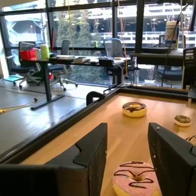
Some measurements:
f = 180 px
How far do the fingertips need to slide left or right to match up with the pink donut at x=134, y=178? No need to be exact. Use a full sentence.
The left/right gap between the gripper fingers and the pink donut at x=134, y=178 measures 25 mm right.
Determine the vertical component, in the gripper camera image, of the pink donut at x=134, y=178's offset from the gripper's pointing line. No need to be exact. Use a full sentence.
Relative to where the jaws point in the wrist view, the pink donut at x=134, y=178 is 170 mm down.
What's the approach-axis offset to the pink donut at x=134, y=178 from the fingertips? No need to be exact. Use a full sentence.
Moving straight along its axis, the tool tip reaches the level of the pink donut at x=134, y=178 after 136 mm.
